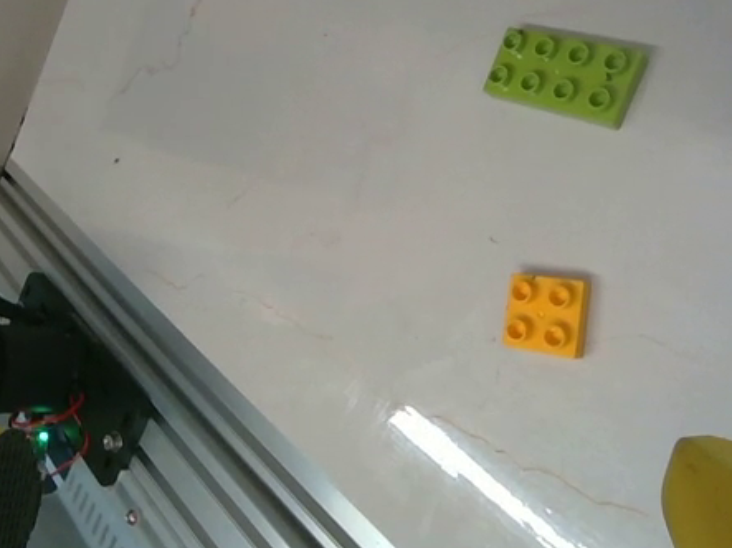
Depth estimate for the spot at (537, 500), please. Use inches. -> 11.0 in.
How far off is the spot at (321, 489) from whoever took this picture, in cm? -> 34.7 cm.
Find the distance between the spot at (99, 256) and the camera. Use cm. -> 49.8 cm.
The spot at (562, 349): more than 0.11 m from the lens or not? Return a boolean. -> True
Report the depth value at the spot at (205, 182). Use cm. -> 42.6 cm.
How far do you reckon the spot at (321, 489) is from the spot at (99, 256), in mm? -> 270 mm.
